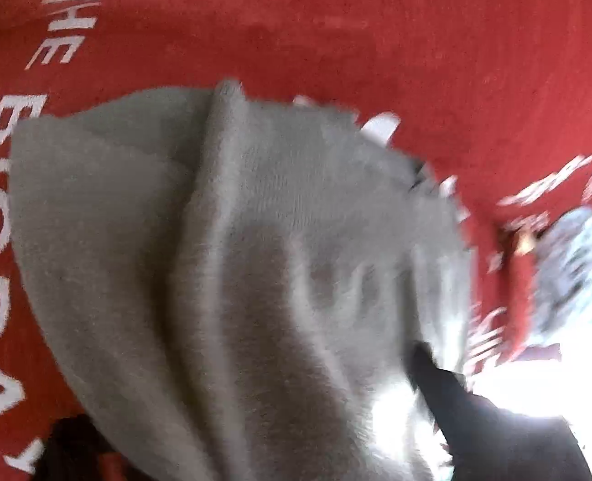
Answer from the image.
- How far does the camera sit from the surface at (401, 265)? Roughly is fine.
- 0.20 metres
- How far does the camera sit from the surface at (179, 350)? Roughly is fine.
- 0.09 metres
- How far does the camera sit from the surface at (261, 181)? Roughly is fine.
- 0.13 metres
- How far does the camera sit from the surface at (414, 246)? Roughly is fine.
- 0.22 metres
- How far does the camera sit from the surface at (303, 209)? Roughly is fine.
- 0.15 metres
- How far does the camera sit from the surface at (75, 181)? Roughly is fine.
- 0.08 metres
